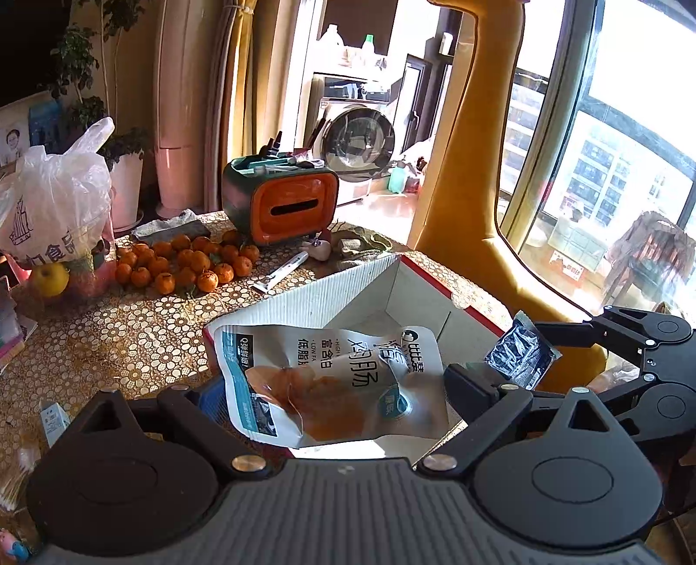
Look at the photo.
Do you have the dark blue shiny packet in sight?
Answer: Yes
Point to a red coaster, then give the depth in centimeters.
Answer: Not in this picture
